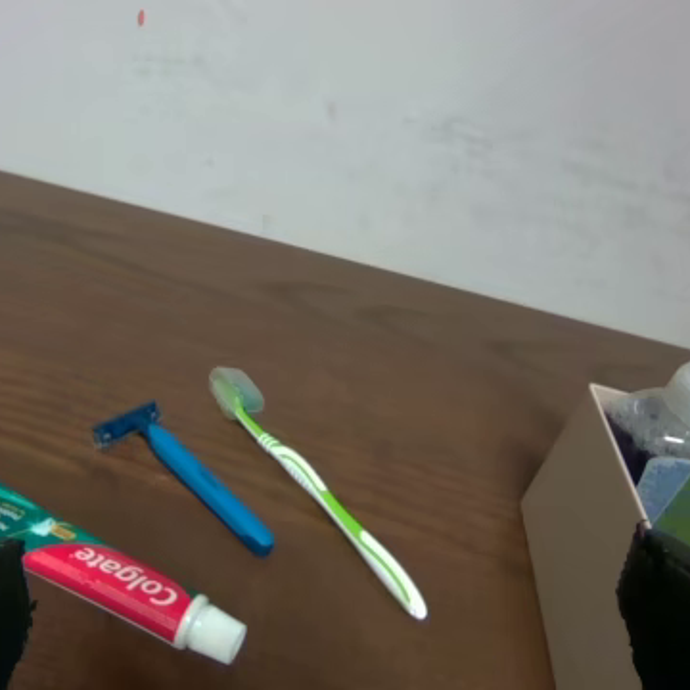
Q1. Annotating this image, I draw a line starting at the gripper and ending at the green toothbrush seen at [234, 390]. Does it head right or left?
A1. left

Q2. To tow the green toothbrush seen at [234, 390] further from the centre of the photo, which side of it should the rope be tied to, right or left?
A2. left

